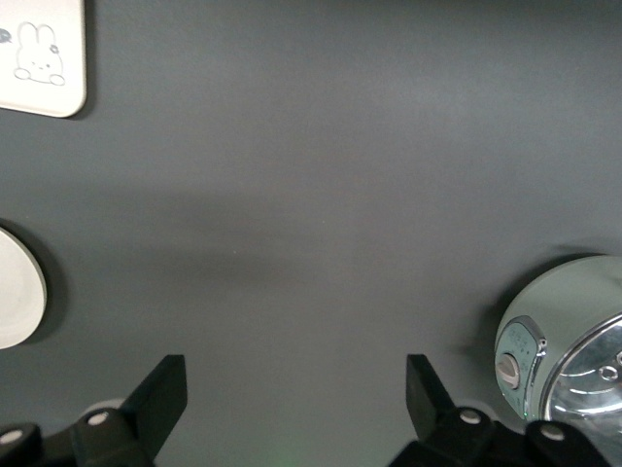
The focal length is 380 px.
How distant is the pale green pot at (564,341) from the spot at pixel (355,143)? Don't guess: give n/a if it isn't shown.
Approx. 12.2 inches

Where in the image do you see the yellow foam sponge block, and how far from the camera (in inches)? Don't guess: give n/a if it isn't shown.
n/a

Is the spot at pixel (506,323) in excess of 25 inches from the lens? Answer yes or no.
No

